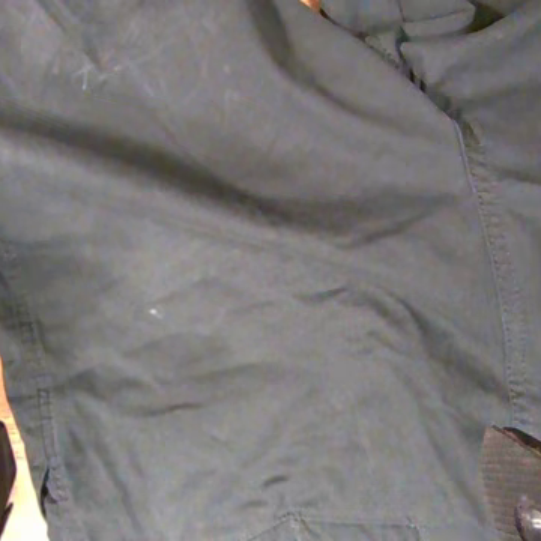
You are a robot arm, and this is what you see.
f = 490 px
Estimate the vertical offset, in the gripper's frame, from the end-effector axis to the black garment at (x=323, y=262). 35 millimetres down
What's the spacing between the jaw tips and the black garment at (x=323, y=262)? about 175 millimetres
